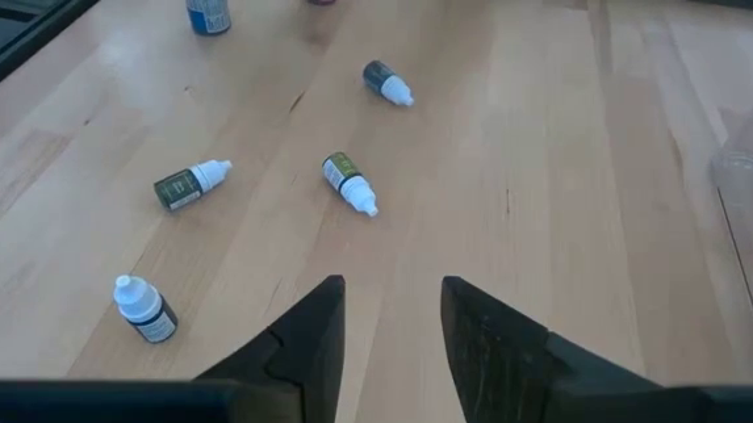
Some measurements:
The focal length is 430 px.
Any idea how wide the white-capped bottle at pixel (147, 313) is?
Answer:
The white-capped bottle at pixel (147, 313): about 1.8 centimetres.
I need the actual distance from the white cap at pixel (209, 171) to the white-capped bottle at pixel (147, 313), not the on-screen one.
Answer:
About 10.3 centimetres apart.
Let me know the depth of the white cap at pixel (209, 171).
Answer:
That's 26.3 centimetres.
